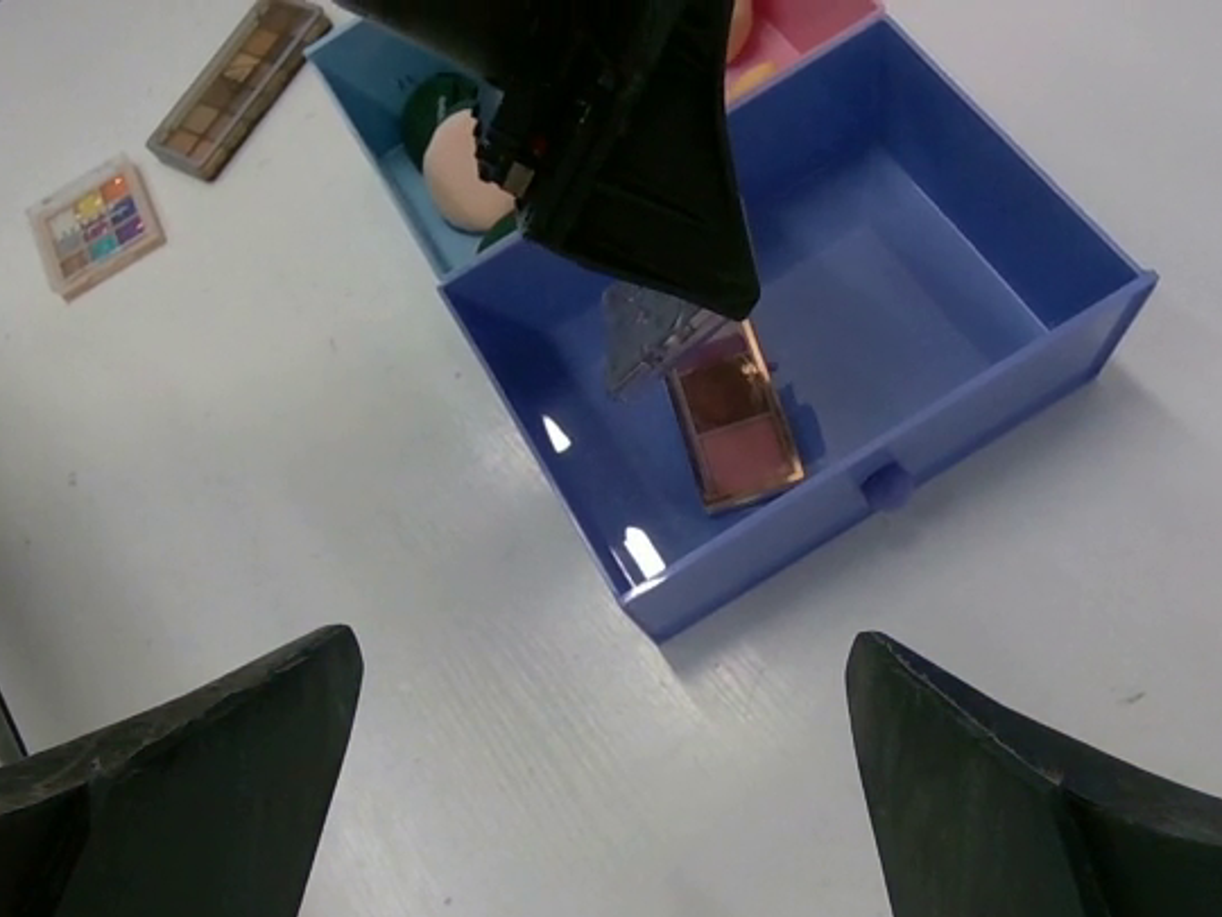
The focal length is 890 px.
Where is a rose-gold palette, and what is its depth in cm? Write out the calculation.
Position in the image: (727, 397)
Edge pixels: (684, 436), (780, 401)
Apparent span = √((780 - 684)² + (436 - 401)²) = 102 px
Physical span ≈ 4.5 cm
Distance from the camera = focal length · physical span / apparent span = 890 · 4.5 / 102 = 39.3 cm
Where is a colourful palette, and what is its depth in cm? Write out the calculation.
Position in the image: (98, 225)
Edge pixels: (43, 258), (149, 196)
Apparent span = √((149 - 43)² + (258 - 196)²) = 123 px
Physical span ≈ 7.6 cm
Distance from the camera = focal length · physical span / apparent span = 890 · 7.6 / 123 = 55.0 cm
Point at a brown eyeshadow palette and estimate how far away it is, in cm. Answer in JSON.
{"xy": [213, 118], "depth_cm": 53.3}
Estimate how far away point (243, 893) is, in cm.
10.8
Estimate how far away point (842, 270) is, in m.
0.42
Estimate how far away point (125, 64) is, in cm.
57.6
